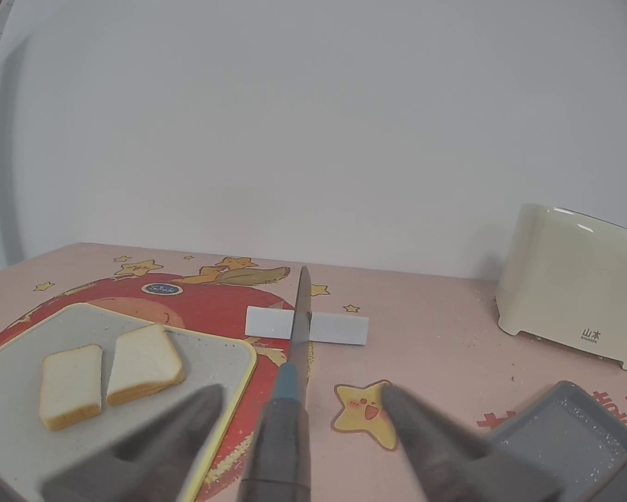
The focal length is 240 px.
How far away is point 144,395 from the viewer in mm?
127

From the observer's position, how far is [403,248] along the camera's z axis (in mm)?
424

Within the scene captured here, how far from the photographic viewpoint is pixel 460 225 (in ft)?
1.328

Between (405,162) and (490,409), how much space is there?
14.65 inches

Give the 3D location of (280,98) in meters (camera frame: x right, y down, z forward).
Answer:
(-0.056, -0.267, 0.380)

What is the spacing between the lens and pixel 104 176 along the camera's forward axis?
1.439 ft

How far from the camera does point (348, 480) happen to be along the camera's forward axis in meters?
0.096

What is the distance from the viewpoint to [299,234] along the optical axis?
1.422ft

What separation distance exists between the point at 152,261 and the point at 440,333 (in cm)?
47.2

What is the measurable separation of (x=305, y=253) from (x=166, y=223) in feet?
0.977

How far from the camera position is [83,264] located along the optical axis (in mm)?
344

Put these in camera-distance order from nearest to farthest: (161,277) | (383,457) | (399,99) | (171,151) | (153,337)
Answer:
1. (383,457)
2. (153,337)
3. (161,277)
4. (399,99)
5. (171,151)

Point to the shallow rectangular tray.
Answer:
[572, 426]

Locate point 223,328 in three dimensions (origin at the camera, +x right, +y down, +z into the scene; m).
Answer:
(-0.092, 0.078, 0.226)

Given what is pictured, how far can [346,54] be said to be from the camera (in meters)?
0.352

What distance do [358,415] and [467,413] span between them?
8.5 centimetres

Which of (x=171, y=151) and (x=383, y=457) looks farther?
(x=171, y=151)

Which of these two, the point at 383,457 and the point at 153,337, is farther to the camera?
the point at 153,337
